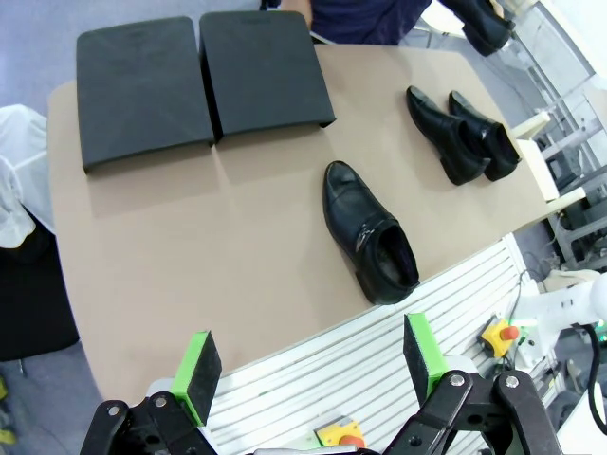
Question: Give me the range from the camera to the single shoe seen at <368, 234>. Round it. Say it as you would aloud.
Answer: Fifty-two centimetres.

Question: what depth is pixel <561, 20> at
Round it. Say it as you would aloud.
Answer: Two hundred seven centimetres.

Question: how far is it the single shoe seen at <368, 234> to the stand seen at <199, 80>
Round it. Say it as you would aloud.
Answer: Thirty-seven centimetres.

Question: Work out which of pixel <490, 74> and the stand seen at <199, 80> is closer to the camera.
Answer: The stand seen at <199, 80>.

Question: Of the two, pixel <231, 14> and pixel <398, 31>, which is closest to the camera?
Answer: Pixel <231, 14>.

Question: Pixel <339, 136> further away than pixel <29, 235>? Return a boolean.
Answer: False

